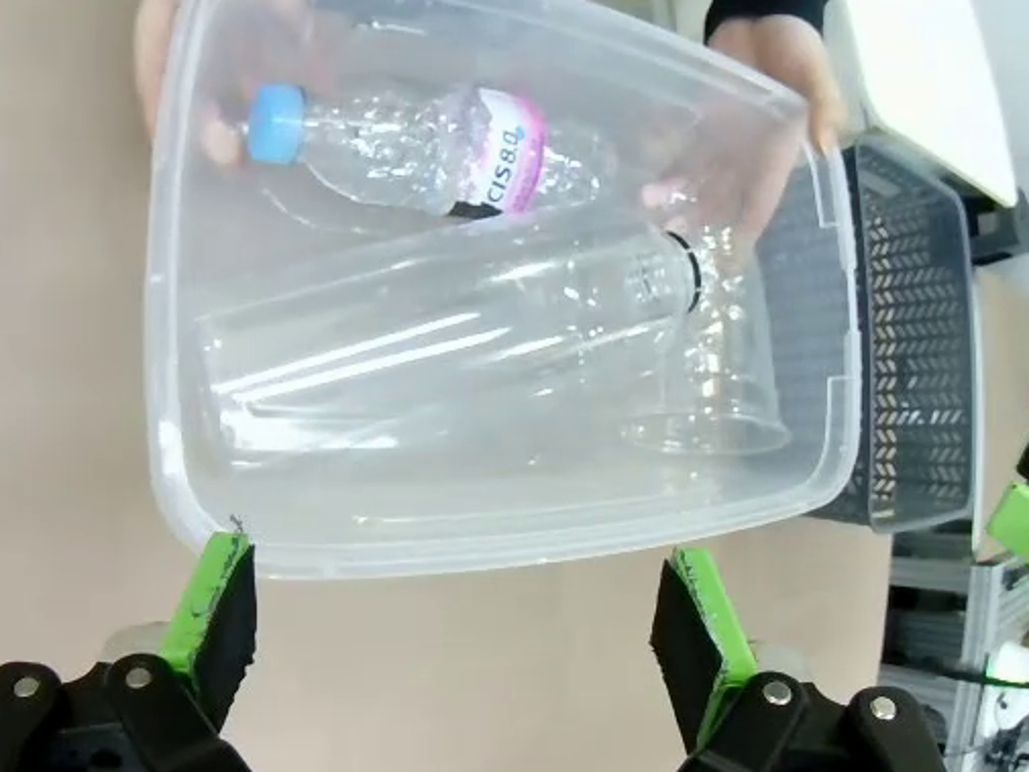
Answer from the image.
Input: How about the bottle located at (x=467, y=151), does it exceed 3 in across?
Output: Nope.
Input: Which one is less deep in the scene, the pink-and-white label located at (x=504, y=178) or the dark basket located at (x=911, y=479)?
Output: The pink-and-white label.
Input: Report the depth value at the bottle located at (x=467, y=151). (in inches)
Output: 11.8 in.
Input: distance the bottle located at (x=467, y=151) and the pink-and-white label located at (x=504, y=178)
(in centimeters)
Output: 1.9 cm.
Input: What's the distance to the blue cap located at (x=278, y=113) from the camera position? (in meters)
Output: 0.278 m.
